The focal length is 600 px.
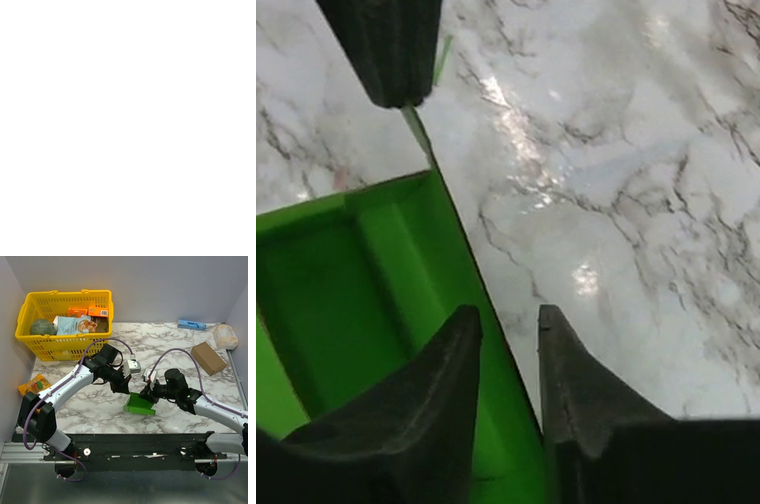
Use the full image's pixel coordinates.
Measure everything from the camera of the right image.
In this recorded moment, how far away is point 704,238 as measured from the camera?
10.44 inches

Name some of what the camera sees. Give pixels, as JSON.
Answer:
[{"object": "box", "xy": [323, 291]}]

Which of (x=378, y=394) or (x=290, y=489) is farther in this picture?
(x=378, y=394)

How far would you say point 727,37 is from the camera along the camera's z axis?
28.6 centimetres

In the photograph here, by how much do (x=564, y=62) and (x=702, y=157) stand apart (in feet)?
0.266

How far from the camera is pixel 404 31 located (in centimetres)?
11.1

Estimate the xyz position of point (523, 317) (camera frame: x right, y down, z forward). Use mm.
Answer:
(7, 29, 263)

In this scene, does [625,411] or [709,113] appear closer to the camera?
[625,411]

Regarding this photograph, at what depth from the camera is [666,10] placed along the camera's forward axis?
29.2 centimetres

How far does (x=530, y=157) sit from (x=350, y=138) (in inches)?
3.46

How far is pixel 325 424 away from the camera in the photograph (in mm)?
80

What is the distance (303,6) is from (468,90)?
0.327ft

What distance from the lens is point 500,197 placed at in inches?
10.89

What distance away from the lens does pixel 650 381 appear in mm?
253

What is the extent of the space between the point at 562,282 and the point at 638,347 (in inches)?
1.71

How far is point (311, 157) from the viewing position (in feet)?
0.945

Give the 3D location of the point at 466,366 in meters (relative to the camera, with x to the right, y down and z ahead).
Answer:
(-0.008, 0.021, 0.113)

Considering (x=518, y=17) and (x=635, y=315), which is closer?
(x=635, y=315)
